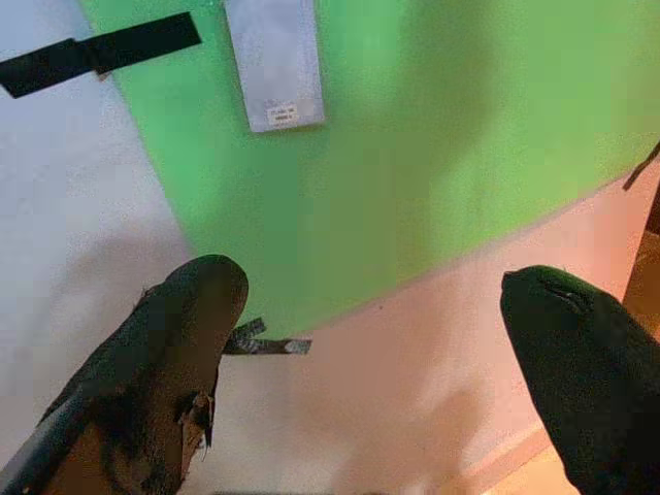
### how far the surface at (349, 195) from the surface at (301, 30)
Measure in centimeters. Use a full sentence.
The distance of the surface at (349, 195) from the surface at (301, 30) is about 13.0 centimeters.

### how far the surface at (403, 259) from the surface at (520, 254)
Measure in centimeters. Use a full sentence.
The distance of the surface at (403, 259) from the surface at (520, 254) is about 17.8 centimeters.

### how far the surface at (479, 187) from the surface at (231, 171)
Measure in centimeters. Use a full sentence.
The distance of the surface at (479, 187) from the surface at (231, 171) is about 24.0 centimeters.

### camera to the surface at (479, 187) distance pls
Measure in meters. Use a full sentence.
From where the picture was taken, the surface at (479, 187) is about 0.403 meters away.

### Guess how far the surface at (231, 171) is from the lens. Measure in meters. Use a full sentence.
The depth of the surface at (231, 171) is 0.287 meters.

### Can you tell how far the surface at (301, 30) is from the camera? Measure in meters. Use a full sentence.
The surface at (301, 30) is at a depth of 0.248 meters.

